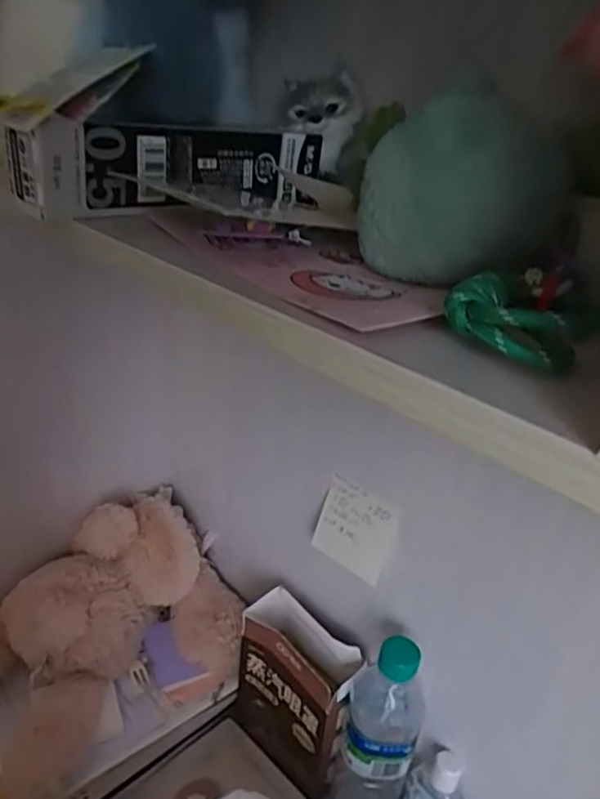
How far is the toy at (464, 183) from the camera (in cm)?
24.2
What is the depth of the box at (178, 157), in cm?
34.9
